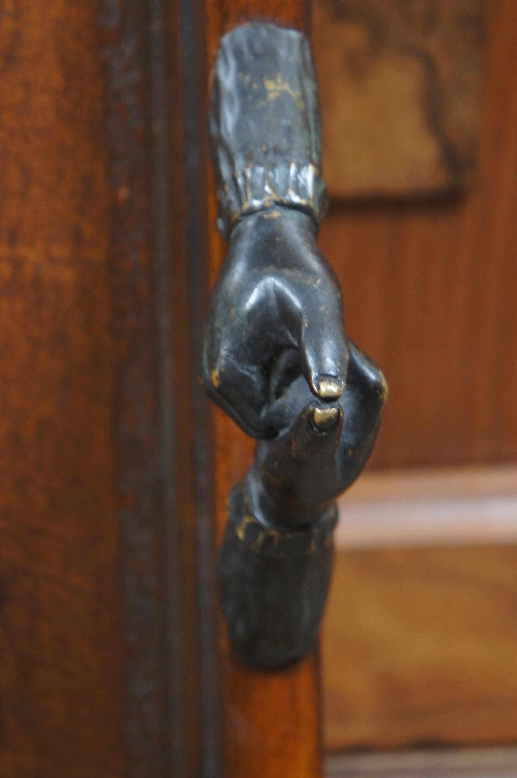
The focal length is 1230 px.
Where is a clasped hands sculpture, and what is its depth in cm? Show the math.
Location: (281, 345)
Opposite edges: (267, 28), (290, 658)
Size in the image = √((290 − 267)² + (658 − 28)²) = 630 px
Physical size ≈ 16.0 cm
Distance = focal length × physical size / size in the image = 1230 × 16.0 / 630 = 31.2 cm
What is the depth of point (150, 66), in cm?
38.0
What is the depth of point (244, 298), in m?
0.293
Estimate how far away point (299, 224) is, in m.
0.311
